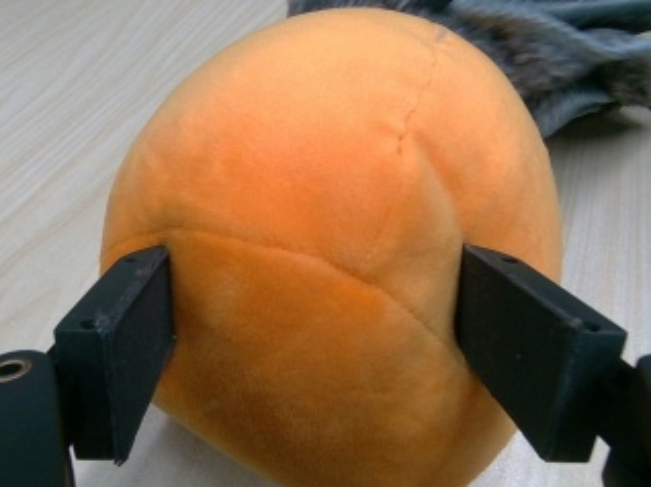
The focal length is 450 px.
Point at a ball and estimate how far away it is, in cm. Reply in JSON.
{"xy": [332, 236], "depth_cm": 8.1}
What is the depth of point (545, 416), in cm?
6.6
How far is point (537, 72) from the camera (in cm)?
17.9
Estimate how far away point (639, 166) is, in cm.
20.7
